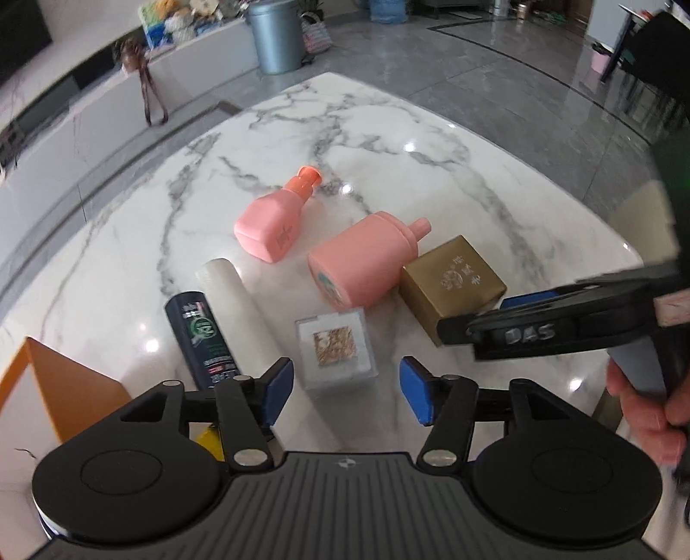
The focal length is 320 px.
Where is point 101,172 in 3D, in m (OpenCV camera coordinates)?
(-1.084, -0.513, 1.060)

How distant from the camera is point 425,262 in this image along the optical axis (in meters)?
0.224

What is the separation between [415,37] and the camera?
1530mm

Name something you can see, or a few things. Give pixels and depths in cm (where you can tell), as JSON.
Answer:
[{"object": "large pink bottle", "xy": [367, 262], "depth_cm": 21.6}, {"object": "small pink bottle", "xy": [271, 224], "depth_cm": 25.2}, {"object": "orange box", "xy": [64, 387]}, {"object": "small clear box", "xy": [337, 346]}, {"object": "dark tube", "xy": [202, 340], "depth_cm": 21.5}, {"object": "marble table", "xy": [388, 129], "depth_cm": 37.1}]

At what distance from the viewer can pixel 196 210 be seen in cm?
32.2

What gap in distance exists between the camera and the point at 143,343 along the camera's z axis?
0.820ft

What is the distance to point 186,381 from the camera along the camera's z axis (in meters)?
0.232

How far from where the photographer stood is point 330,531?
0.041m

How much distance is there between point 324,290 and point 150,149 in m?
1.299

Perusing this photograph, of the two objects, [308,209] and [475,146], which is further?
[475,146]

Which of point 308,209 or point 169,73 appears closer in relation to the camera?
point 308,209

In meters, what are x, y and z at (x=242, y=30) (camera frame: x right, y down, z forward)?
(-0.505, -1.261, 1.146)

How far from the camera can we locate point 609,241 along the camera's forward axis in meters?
0.277

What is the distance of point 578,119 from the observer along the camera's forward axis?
108.0cm

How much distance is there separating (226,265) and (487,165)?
305 mm

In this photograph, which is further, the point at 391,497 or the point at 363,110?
the point at 363,110

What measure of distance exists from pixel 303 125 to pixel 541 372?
39.2 cm

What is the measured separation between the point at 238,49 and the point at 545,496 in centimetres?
179.3
